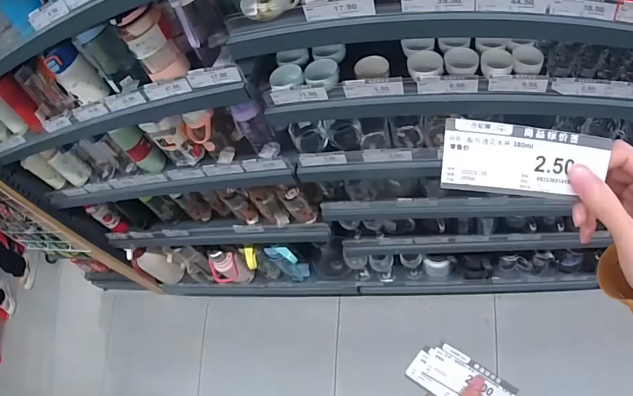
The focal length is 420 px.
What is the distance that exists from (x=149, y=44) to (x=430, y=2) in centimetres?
46.9

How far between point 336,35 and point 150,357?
5.451 ft

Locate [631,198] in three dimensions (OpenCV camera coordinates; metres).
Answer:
(0.207, -0.005, 0.223)

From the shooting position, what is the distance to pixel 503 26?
706mm

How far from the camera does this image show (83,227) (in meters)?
1.38

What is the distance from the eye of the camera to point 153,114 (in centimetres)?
85.1

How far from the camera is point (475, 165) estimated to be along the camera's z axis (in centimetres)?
22.5

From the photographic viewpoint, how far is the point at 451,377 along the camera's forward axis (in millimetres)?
394

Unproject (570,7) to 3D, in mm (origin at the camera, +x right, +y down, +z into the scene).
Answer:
(334, -282, 467)

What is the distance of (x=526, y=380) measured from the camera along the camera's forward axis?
4.040ft

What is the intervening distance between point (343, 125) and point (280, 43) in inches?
9.15

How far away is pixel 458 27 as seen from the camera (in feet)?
2.32

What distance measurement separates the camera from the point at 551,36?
653 millimetres

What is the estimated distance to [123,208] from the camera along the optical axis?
1269 mm

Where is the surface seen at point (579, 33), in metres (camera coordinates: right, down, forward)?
(0.467, -0.327, 0.632)
